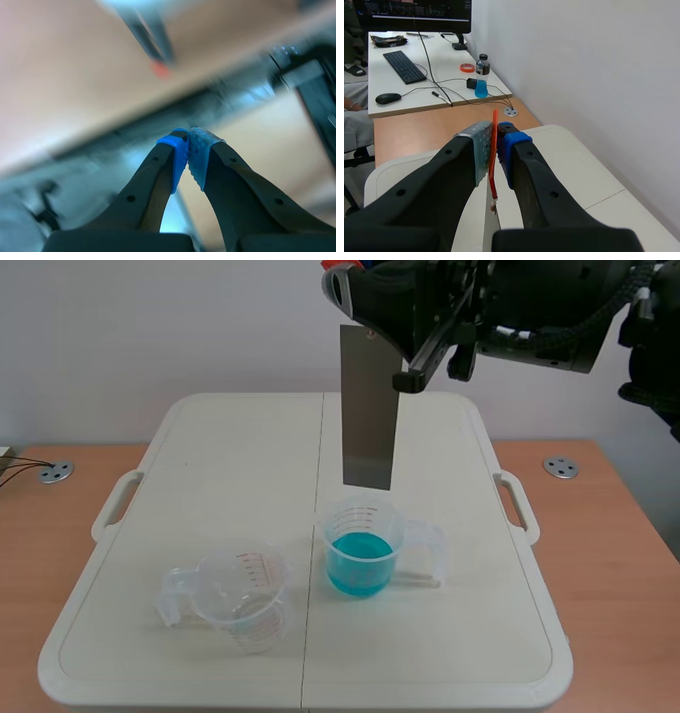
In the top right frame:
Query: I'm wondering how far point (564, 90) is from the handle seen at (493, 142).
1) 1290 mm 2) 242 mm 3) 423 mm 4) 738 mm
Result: 4
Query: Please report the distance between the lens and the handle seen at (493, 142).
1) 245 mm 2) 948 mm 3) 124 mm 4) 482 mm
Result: 3
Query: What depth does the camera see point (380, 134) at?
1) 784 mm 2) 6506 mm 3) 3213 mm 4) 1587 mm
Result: 1
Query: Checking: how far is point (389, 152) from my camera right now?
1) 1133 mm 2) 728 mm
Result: 2
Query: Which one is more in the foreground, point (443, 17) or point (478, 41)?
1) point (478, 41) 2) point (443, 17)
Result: 2
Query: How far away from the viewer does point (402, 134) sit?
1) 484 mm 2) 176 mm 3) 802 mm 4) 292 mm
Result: 3
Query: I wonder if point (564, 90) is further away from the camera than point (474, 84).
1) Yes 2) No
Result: 2
